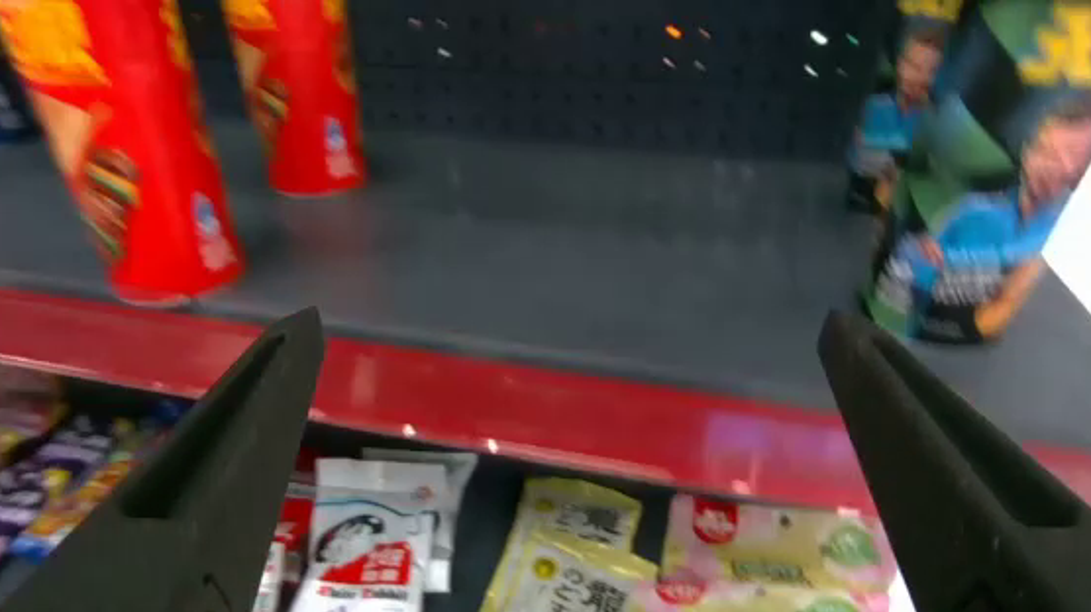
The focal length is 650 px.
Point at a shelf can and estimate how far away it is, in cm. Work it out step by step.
Location: (99, 50)
Edges: (58, 161), (198, 105)
Apparent size = sqrt((198 - 58)**2 + (161 - 105)**2) = 151 px
True size ~ 6.2 cm
Distance from the camera = focal length * true size / apparent size = 650 * 6.2 / 151 = 26.7 cm
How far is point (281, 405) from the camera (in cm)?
10.6
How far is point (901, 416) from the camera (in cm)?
9.9
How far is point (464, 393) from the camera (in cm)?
28.8
